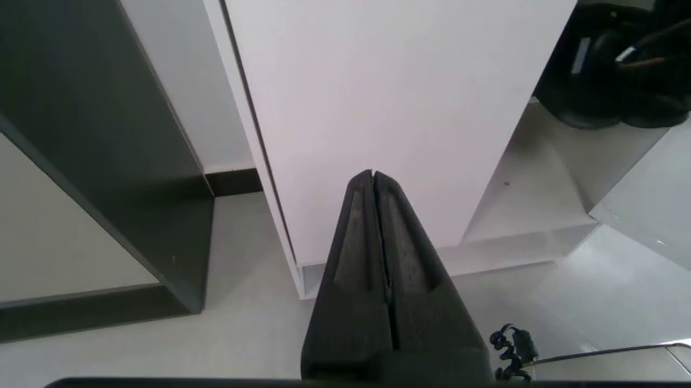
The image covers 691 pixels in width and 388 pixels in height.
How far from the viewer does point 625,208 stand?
0.485m

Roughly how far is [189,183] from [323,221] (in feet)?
1.016

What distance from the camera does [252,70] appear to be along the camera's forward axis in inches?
9.92

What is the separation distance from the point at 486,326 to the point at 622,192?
0.937 feet

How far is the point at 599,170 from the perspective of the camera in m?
0.505

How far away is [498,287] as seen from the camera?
2.031 feet

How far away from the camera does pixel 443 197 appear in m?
0.410

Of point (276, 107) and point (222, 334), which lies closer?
point (276, 107)

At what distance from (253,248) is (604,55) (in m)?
0.595

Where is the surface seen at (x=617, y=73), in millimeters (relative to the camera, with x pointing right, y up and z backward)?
(300, 139, -384)

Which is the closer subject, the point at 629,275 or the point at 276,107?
the point at 276,107

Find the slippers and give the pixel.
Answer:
(593, 99)

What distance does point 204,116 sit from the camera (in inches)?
23.11

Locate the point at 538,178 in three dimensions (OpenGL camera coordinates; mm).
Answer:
(318, 35, -576)

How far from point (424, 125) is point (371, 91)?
2.59 inches

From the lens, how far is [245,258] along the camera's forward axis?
0.651 metres

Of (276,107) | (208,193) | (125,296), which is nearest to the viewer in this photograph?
(276,107)

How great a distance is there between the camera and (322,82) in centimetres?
26.6
